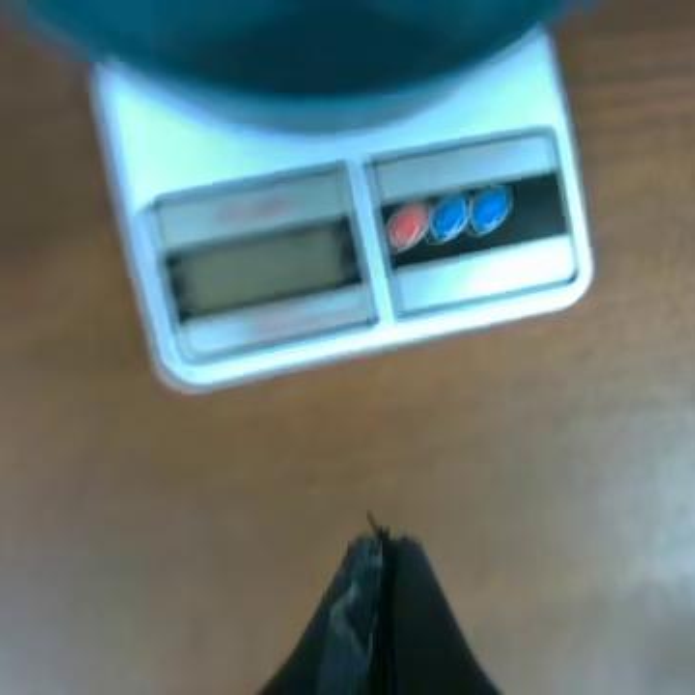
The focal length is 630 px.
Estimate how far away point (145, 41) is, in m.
0.180
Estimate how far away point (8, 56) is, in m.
0.223
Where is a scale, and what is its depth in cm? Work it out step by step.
Location: (344, 244)
Edges: (121, 233), (571, 140)
Size in pixels = √((571 - 121)² + (233 - 140)²) = 460 px
Actual size ≈ 15.7 cm
Distance from the camera = focal length × actual size / size in pixels = 630 × 15.7 / 460 = 21.5 cm
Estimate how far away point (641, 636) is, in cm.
23.9
